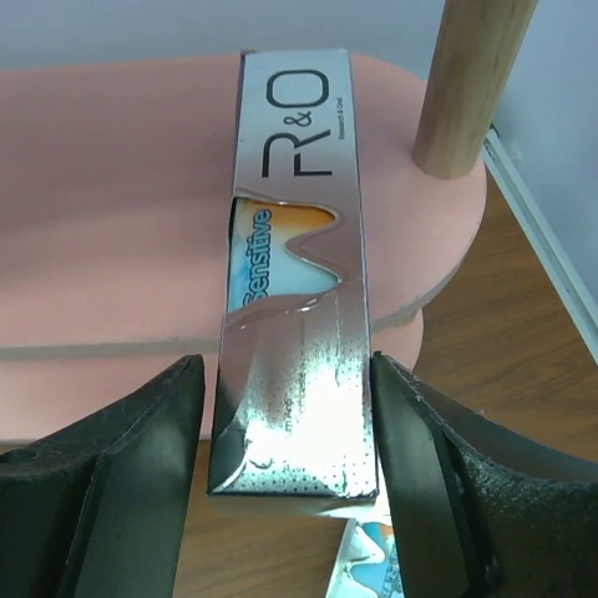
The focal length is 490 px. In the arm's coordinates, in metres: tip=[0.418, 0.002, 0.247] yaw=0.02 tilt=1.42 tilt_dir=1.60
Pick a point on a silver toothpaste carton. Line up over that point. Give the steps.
Silver toothpaste carton: pixel (293, 439)
Where the gripper would land: (285, 365)
Gap right in the picture ≈ 0.003 m
Gap up in the picture ≈ -0.023 m
Picture right, in the arm's axes = (cos(yaw), sin(yaw)) = (cos(0.02), sin(0.02)) = (1.000, 0.020)
Picture up, in the arm's axes = (-sin(yaw), cos(yaw)) = (-0.020, 1.000)
Move = gap right × picture right + gap up × picture up = 0.003 × (1.000, 0.020) + (-0.023) × (-0.020, 1.000) = (0.003, -0.023) m
Goal = tip + move = (0.418, 0.002) + (0.003, -0.023) = (0.421, -0.021) m
Distance to move = √(0.003² + (-0.023)²) = 0.023 m
Lined up before the move (within 0.02 m)? 0.023 ≥ 0.02, so no
